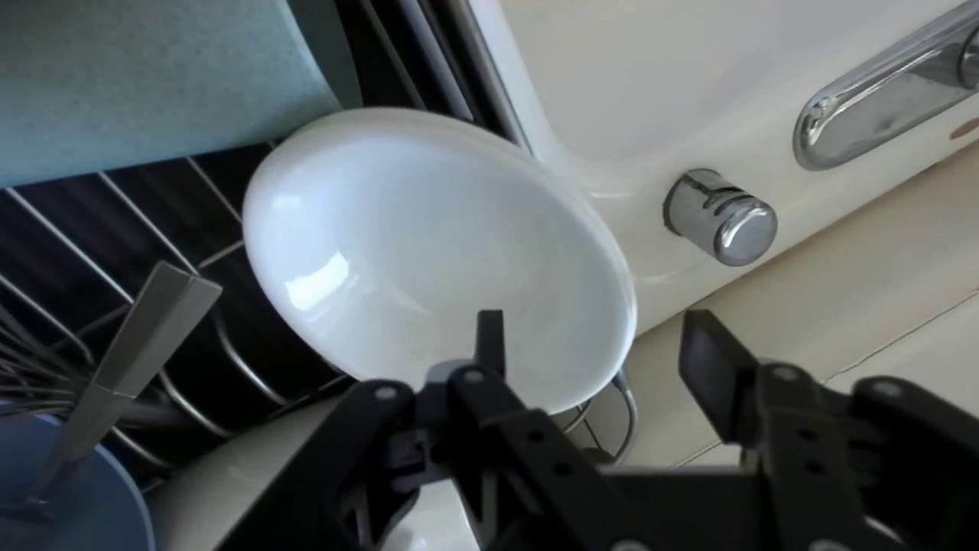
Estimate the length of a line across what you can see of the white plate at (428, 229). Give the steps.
Real span ≈ 11.8 cm
Edges: (243, 220), (634, 287)
Span in the image = √((634 - 243)² + (287 - 220)²) = 397 px
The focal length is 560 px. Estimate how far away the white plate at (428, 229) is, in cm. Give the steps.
Depth = focal length × real span / span in the image = 560 × 11.8 / 397 = 16.6 cm
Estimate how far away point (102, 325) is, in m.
0.25
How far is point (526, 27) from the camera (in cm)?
28.8
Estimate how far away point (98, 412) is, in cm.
18.7
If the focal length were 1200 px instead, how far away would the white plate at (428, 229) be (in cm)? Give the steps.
Depth = focal length × real span / span in the image = 1200 × 11.8 / 397 = 35.7 cm
